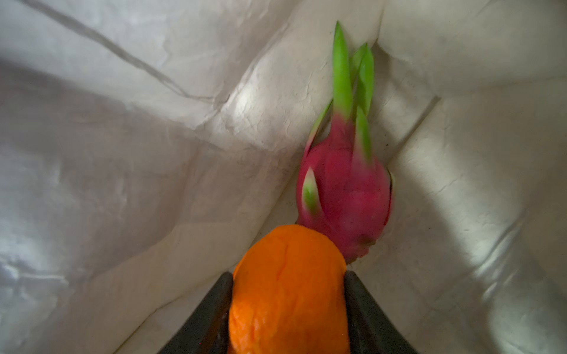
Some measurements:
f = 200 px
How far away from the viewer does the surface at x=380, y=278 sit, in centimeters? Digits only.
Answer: 19.7
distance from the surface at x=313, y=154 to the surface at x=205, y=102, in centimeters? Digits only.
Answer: 9.2
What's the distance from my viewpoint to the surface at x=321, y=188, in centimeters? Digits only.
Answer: 16.2
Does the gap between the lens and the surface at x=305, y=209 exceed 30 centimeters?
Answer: no
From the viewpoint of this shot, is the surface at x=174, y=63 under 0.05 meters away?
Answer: no
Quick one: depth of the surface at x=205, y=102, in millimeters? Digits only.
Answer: 116
